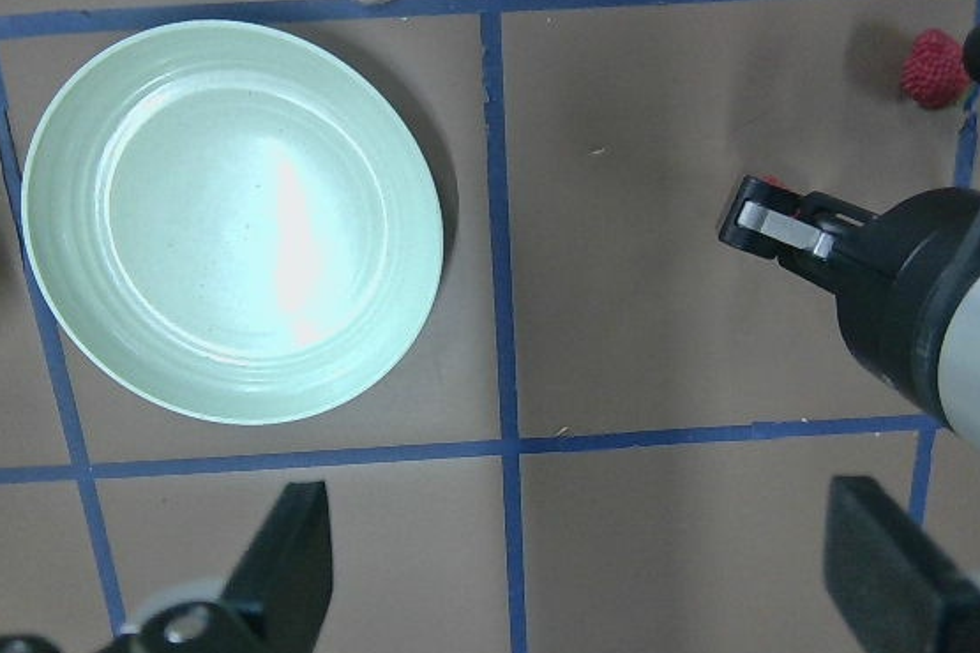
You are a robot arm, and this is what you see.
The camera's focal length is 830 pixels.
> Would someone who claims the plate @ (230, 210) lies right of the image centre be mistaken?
Yes.
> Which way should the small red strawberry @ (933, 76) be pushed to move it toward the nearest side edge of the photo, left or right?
Right.
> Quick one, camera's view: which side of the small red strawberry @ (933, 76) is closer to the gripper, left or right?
Left.
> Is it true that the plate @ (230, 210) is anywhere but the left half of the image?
No.
